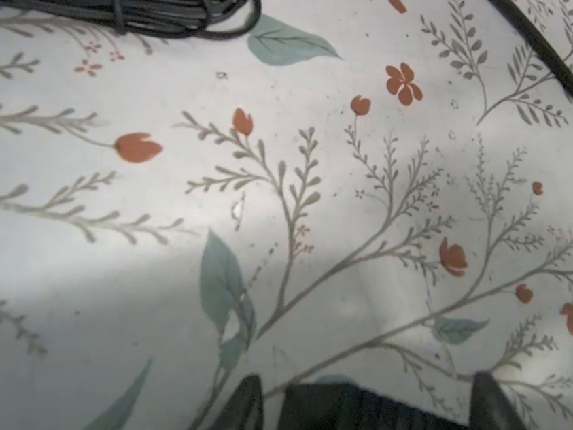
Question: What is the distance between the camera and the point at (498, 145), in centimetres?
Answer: 16.9

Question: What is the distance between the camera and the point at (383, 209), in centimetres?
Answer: 13.9

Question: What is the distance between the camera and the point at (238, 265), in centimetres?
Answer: 11.9

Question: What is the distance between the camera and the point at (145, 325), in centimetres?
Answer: 10.8

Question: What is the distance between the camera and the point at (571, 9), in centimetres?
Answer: 23.1

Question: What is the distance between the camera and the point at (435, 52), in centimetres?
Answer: 17.1

